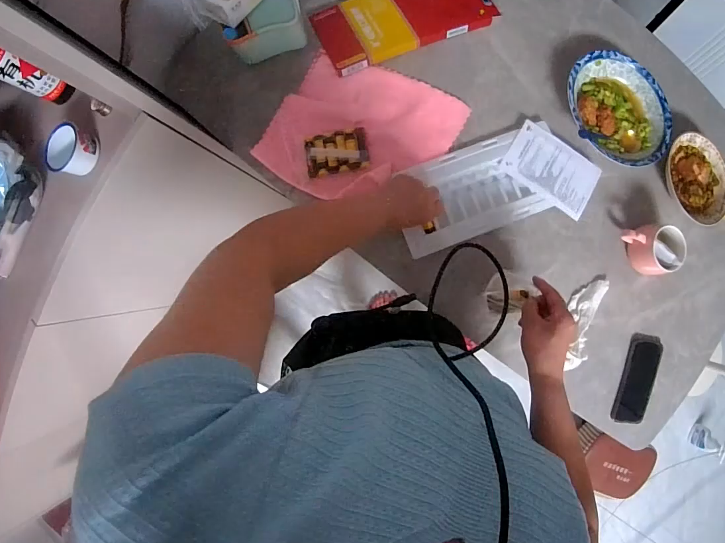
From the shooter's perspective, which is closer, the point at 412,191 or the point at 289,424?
the point at 289,424

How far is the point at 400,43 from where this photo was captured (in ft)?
2.19

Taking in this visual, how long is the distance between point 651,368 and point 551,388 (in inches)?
15.01

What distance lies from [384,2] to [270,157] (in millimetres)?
376

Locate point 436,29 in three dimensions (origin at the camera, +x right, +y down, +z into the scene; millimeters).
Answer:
(140, -453, 663)

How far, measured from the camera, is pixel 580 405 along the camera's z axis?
65.6 cm

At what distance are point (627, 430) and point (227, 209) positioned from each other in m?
0.86

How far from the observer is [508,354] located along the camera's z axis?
26.94 inches

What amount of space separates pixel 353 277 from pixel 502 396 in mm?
1073

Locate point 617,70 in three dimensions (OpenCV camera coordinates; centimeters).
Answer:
(49.9, -38.9, 61.4)

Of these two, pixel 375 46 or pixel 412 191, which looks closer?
pixel 412 191

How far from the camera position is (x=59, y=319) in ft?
1.60

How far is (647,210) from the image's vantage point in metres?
0.65

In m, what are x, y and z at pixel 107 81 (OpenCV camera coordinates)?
(-0.282, -0.209, 0.353)

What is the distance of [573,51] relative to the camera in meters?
0.67

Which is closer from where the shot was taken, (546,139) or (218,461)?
(218,461)

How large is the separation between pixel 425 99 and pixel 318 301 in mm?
899

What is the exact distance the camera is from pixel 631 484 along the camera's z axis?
1.15 metres

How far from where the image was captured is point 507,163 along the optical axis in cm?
65.3

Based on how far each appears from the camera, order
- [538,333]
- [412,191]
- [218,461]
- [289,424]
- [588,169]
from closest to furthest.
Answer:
[218,461], [289,424], [538,333], [412,191], [588,169]

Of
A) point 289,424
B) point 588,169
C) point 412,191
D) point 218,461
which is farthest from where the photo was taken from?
point 588,169

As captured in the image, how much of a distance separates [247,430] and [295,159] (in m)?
0.54

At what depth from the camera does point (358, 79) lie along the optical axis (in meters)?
0.67
